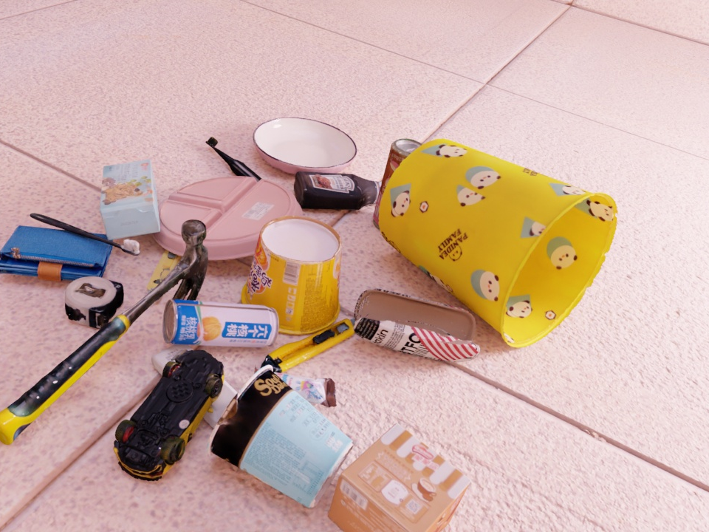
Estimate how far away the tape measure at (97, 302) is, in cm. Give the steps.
Endpoints: (64, 302), (122, 302)
True size ≈ 7.4 cm
Size in the image = 122 - 64 = 58 px
Focal length ≈ 680 px
Depth = focal length * true size / size in the image = 680 * 7.4 / 58 = 86.8 cm
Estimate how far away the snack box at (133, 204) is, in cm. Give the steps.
Endpoints: (131, 161), (131, 237)
True size ≈ 11.2 cm
Size in the image = 237 - 161 = 76 px
Depth = focal length * true size / size in the image = 680 * 11.2 / 76 = 100.2 cm
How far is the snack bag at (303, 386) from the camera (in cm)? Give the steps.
Endpoints: (279, 377), (335, 384)
True size ≈ 6.6 cm
Size in the image = sqrt((335 - 279)^2 + (384 - 377)^2) = 56 px
Depth = focal length * true size / size in the image = 680 * 6.6 / 56 = 80.1 cm
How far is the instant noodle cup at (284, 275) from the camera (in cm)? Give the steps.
Endpoints: (290, 216), (290, 334)
True size ≈ 15.8 cm
Size in the image = 334 - 216 = 118 px
Depth = focal length * true size / size in the image = 680 * 15.8 / 118 = 91.1 cm
